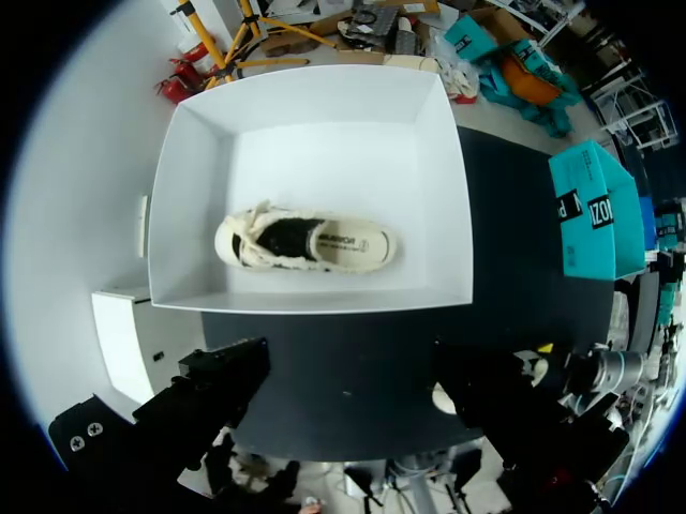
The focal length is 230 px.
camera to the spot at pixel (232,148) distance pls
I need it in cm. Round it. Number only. 34
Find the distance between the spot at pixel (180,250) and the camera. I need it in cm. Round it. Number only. 27
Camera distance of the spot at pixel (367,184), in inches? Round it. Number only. 13
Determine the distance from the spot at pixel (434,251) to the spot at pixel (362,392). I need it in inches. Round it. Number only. 10
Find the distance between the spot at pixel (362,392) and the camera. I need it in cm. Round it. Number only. 35
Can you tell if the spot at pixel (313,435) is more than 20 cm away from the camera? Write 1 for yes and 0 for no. 1
